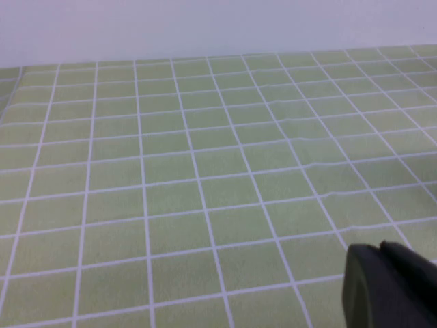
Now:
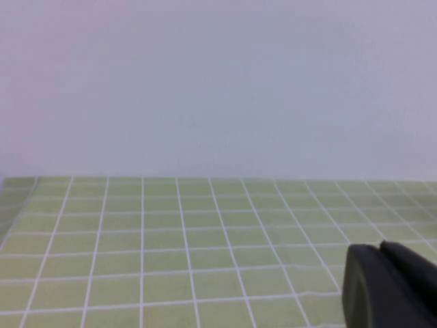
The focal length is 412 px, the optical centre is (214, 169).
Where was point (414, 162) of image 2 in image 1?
[430, 23]
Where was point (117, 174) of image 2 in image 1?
[107, 58]
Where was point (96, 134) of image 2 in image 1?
[77, 13]
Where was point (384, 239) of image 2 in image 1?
[396, 105]
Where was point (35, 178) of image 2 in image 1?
[20, 68]
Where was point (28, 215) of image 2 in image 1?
[16, 105]
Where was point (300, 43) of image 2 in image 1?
out of view
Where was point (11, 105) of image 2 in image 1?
out of view
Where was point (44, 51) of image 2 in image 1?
out of view
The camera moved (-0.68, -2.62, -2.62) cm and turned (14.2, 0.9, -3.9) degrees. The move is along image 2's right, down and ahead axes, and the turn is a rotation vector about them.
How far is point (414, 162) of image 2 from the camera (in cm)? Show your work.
In image 1: (430, 23)
Lens distortion: small
With the camera's turn undone = (430, 23) rotated by (-14.2, -0.9, 3.9) degrees = (417, 145)
Disparity in y = 145 − 162 = -17 px
Pixels from centre = 145 − 169 = -24 px
Depth = (focal length × move down − pixels from centre × move ahead) / disparity = (412 × (-2.62) − (-24) × (-2.62)) / (-17) = (-1079.44 − 62.88) / (-17) = -1142.32 / (-17) = 67.2 cm
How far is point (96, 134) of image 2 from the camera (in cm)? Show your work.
In image 1: (77, 13)
Lens distortion: small
With the camera's turn undone = (77, 13) rotated by (-14.2, -0.9, 3.9) degrees = (85, 113)
Disparity in y = 113 − 134 = -21 px
Pixels from centre = 113 − 169 = -56 px
Depth = (focal length × move down − pixels from centre × move ahead) / disparity = (412 × (-2.62) − (-56) × (-2.62)) / (-21) = (-1079.44 − 146.72) / (-21) = -1226.16 / (-21) = 58.4 cm
